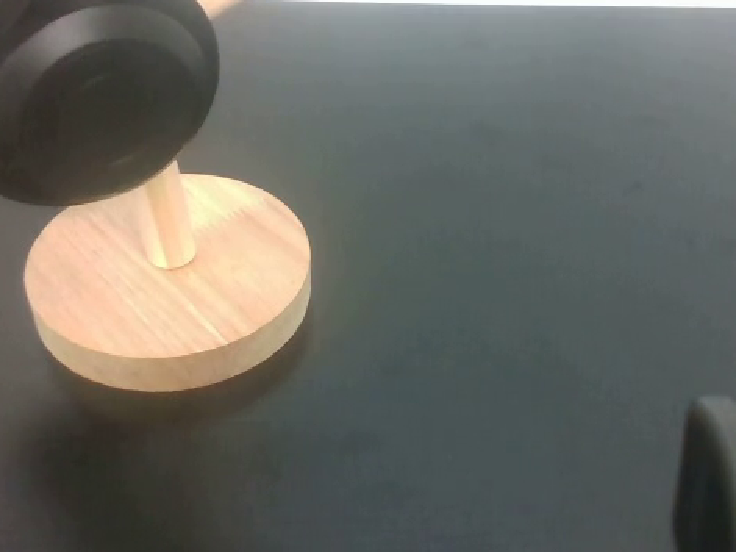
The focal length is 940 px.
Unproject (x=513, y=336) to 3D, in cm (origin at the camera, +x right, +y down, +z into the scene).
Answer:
(6.2, 2.6, 40.1)

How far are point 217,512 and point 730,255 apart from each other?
0.270 meters

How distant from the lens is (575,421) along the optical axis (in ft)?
1.201

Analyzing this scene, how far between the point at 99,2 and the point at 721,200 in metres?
0.340

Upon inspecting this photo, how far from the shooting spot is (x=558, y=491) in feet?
1.119

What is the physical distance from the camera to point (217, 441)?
35.4cm

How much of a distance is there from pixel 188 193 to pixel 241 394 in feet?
0.381

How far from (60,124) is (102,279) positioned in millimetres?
136

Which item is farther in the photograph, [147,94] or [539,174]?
[539,174]

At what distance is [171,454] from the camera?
0.350 m

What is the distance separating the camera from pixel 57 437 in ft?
1.165

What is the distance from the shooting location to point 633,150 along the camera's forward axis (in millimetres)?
516

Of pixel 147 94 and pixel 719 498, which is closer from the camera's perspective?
pixel 719 498

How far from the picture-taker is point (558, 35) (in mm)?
618

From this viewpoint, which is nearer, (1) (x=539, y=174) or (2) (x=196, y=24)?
(2) (x=196, y=24)

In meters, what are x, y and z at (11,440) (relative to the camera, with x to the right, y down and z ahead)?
(-0.131, 0.061, 0.354)

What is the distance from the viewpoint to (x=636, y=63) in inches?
23.32

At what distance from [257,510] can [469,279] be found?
15.3 centimetres

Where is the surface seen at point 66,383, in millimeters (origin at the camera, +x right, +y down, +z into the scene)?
(-118, 42, 375)

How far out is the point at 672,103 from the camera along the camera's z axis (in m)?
0.554

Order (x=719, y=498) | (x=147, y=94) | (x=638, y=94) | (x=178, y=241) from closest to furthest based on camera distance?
1. (x=719, y=498)
2. (x=147, y=94)
3. (x=178, y=241)
4. (x=638, y=94)

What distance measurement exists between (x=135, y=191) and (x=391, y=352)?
0.122 meters

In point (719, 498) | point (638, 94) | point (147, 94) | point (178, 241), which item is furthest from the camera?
point (638, 94)
